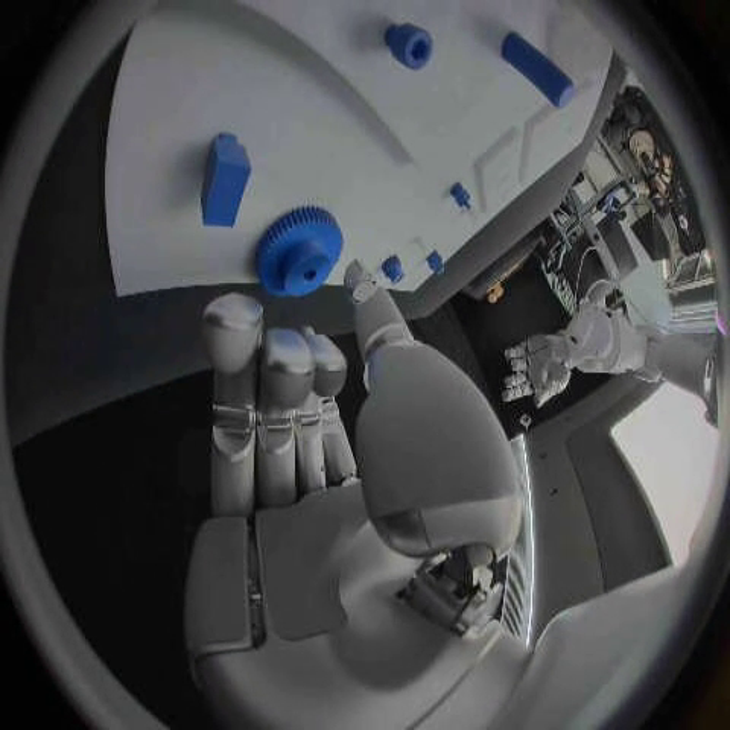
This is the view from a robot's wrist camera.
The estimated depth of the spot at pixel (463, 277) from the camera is 54.4 cm.
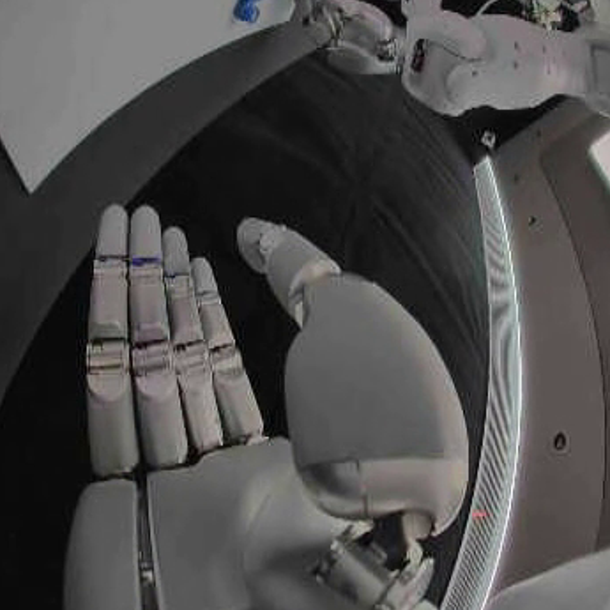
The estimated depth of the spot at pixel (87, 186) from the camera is 14.0 cm.
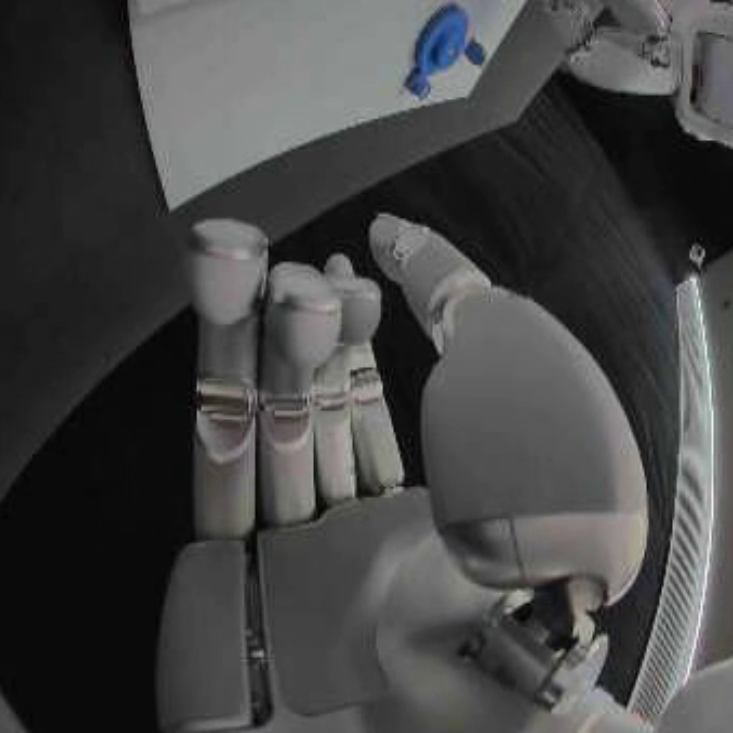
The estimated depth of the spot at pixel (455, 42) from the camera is 17.7 cm.
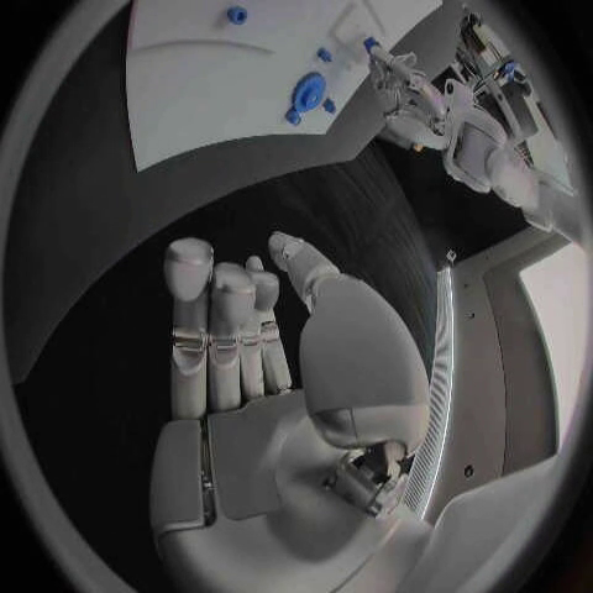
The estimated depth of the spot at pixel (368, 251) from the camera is 115.7 cm.
